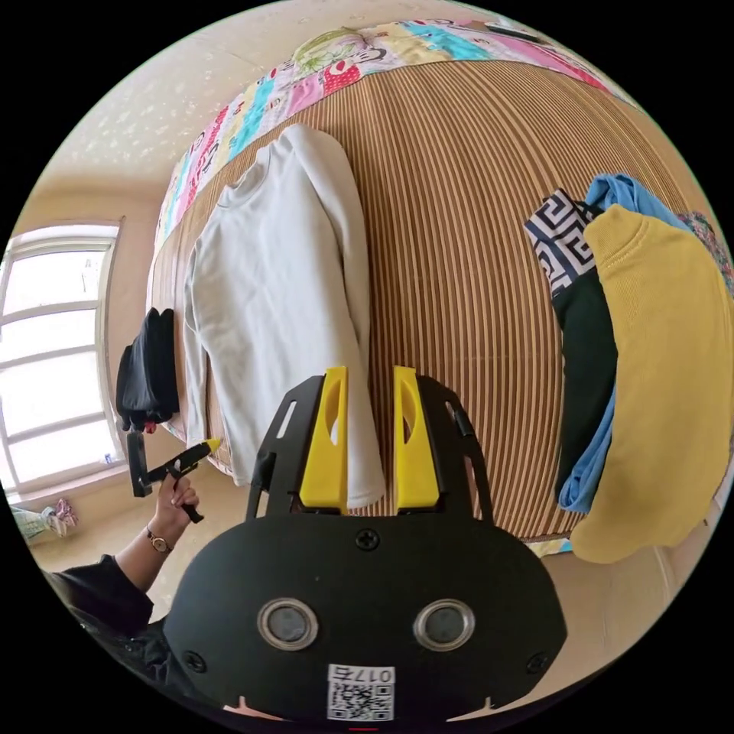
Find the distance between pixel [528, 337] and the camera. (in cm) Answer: 20.7 cm
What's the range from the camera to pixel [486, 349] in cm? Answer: 23.3 cm
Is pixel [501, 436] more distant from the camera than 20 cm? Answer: yes
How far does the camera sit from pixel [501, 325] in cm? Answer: 21.8 cm
